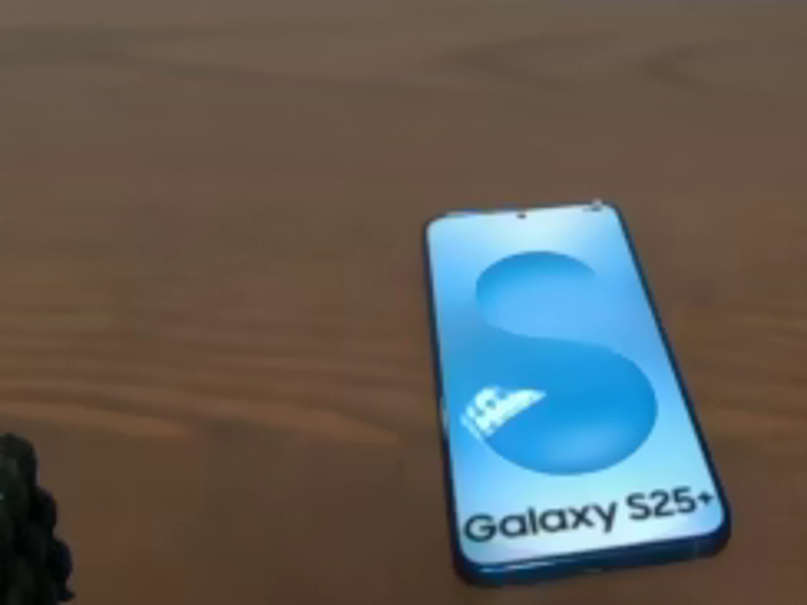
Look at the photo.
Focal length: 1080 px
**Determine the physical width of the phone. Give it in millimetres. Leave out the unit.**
74

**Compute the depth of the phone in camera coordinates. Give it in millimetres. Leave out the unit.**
300

